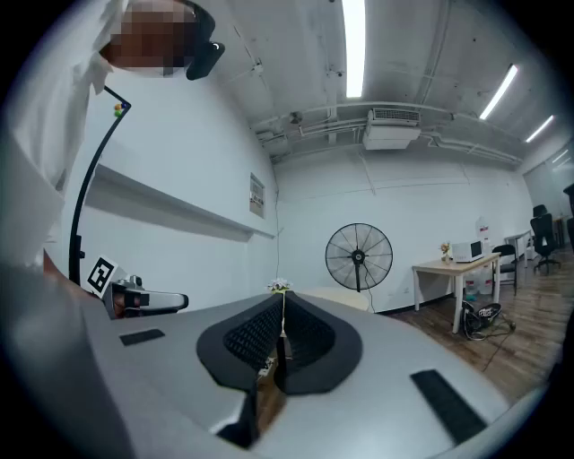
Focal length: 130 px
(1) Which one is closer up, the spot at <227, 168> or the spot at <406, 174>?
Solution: the spot at <227, 168>
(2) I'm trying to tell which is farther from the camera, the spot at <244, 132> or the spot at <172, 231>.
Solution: the spot at <244, 132>
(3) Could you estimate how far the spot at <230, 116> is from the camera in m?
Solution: 1.33 m
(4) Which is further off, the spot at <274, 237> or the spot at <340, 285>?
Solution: the spot at <274, 237>
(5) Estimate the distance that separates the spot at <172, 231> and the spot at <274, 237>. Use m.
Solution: 1.70 m
